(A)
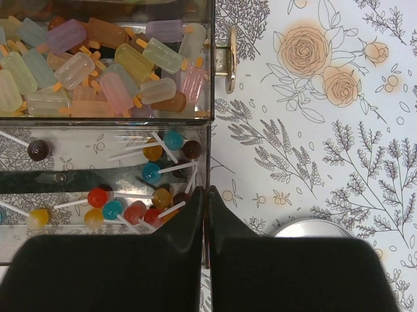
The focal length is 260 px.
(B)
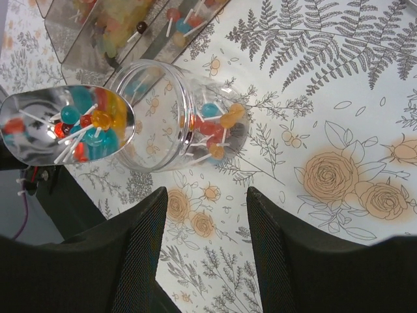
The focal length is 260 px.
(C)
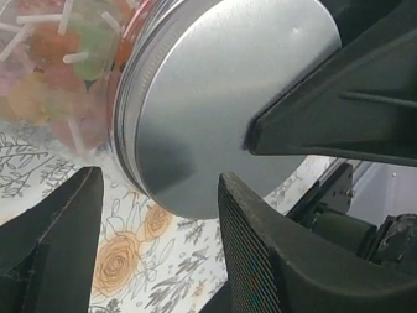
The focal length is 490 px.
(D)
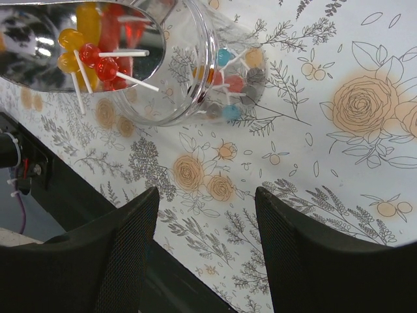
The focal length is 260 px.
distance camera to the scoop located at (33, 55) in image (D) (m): 0.150
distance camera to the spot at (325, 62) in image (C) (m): 0.168
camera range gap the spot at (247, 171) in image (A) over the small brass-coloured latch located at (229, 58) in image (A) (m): 0.036
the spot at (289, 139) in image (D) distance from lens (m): 0.214
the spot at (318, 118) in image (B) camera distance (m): 0.209
